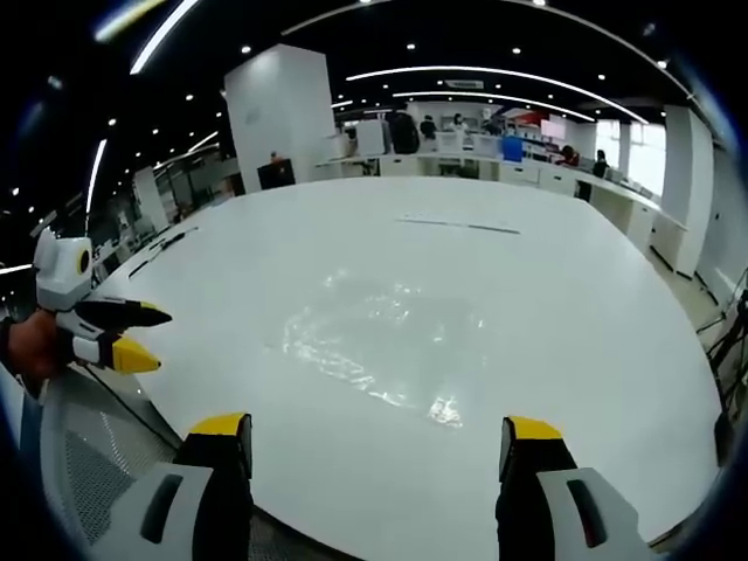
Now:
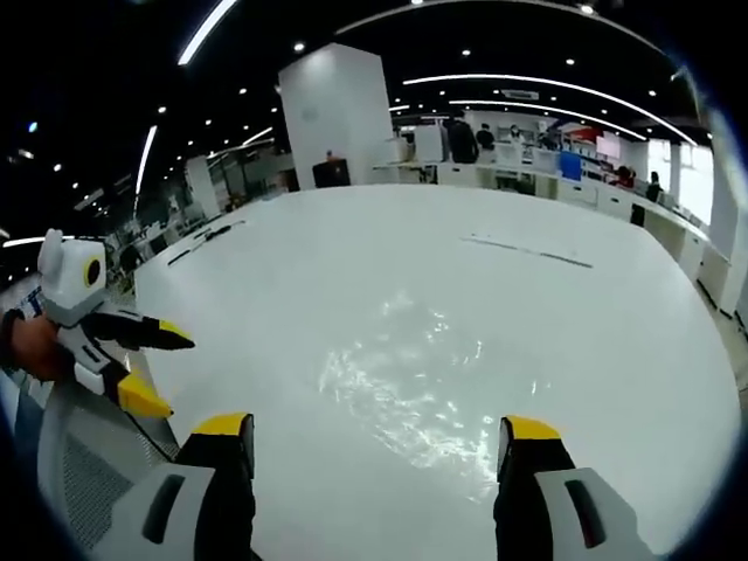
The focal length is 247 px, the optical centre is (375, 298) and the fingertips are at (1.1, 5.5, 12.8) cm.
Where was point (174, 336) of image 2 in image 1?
[155, 312]
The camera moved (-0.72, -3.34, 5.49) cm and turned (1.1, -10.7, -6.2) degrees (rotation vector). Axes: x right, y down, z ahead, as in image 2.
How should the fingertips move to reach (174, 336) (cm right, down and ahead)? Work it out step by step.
Same point in image 1: (155, 312)
Lens distortion: too large to triangulate
Depth by eye: about 19.9 cm
Right of the camera: about -21.6 cm
Down from the camera: about 4.1 cm
Offset = (right, down, depth) - fingertips = (-21.6, 4.1, 19.9) - (1.1, 5.5, 12.8) = (-22.7, -1.4, 7.1) cm
Is that point where the fingertips would close? no
